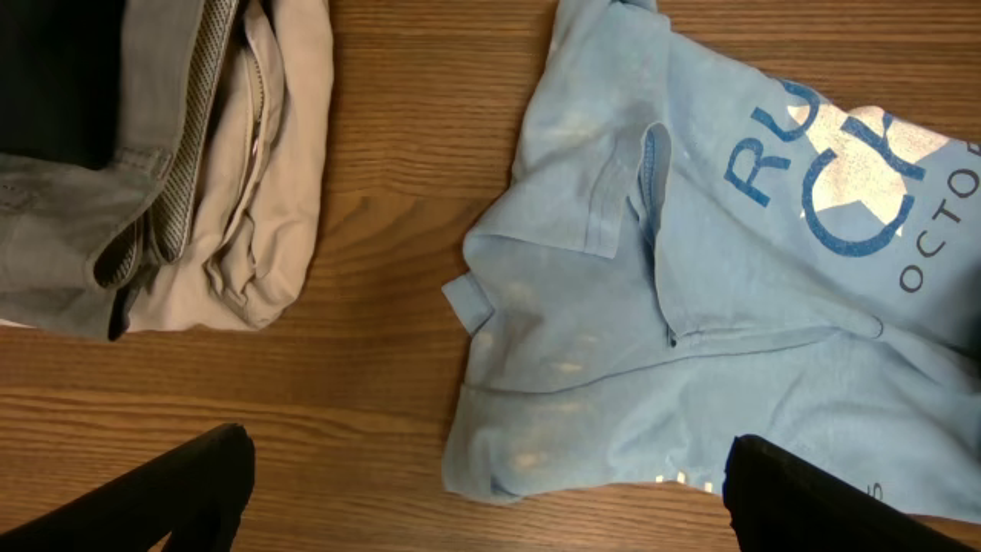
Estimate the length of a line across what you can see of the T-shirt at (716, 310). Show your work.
Real size ~ 22.3 cm
Edges: (709, 489), (727, 59)
Size in pixels = sqrt((727 - 709)**2 + (489 - 59)**2) = 430 px
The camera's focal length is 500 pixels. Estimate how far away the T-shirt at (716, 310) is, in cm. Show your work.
Distance = focal length * real size / size in pixels = 500 * 22.3 / 430 = 25.9 cm
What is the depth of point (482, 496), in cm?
27.4
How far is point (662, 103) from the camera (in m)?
0.249
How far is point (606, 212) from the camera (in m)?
0.243
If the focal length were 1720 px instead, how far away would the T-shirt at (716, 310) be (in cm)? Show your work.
Distance = focal length * real size / size in pixels = 1720 * 22.3 / 430 = 89.2 cm
